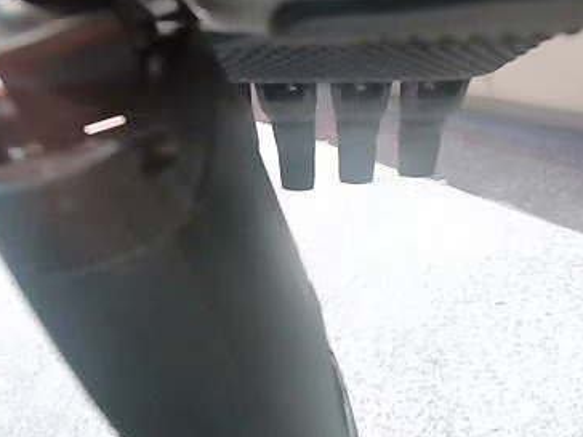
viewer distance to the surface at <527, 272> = 52.7 cm
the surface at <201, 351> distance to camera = 6.6 cm
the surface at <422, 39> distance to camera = 6.0 cm
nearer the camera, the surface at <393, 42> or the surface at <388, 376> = the surface at <393, 42>
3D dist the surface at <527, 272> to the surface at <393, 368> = 18.8 cm
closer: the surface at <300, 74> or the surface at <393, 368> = the surface at <300, 74>
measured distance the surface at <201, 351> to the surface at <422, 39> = 5.0 cm
